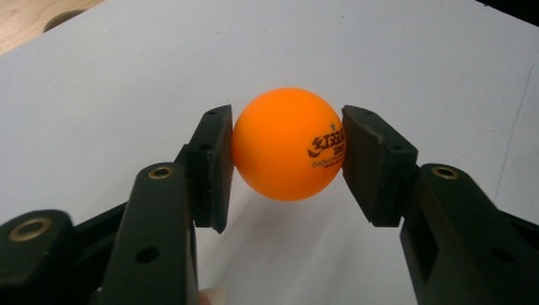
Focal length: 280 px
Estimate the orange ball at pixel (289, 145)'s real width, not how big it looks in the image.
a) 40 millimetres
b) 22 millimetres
a)
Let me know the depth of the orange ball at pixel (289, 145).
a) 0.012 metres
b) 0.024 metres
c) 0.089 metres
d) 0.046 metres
c)
